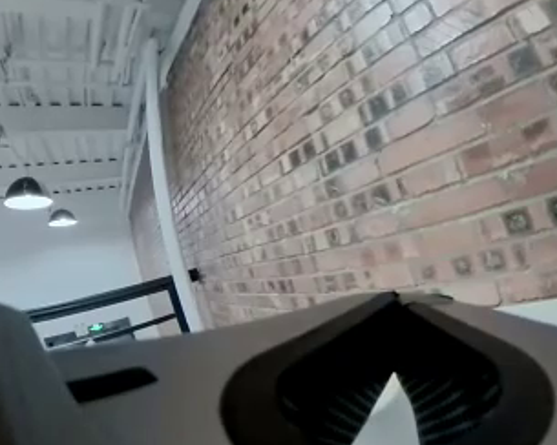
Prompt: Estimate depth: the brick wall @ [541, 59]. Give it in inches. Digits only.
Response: 9

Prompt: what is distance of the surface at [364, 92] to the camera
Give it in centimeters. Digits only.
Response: 54

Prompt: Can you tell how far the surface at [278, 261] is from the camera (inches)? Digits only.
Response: 40

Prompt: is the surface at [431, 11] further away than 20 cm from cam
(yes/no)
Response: Yes.

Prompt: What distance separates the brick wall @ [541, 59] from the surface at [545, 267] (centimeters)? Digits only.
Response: 35

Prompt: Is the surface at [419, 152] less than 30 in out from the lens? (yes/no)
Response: Yes.

